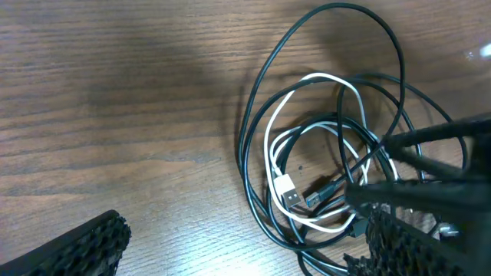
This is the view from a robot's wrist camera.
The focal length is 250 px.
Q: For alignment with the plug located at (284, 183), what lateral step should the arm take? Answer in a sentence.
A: I need to move sideways to line up with the plug located at (284, 183), and the move is 3.4 cm right.
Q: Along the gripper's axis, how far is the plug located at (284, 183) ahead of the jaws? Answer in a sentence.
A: The approach depth from the fingertips to the plug located at (284, 183) is about 11.3 cm.
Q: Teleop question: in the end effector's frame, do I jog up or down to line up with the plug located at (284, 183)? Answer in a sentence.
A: For pointing at the plug located at (284, 183), the required vertical shift in the gripper's own frame is down.
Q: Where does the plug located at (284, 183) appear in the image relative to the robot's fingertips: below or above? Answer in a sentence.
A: In the image, the plug located at (284, 183) is above the robot's fingertips.
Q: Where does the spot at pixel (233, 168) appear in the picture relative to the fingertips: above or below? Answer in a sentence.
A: In the picture, the spot at pixel (233, 168) is above the fingertips.
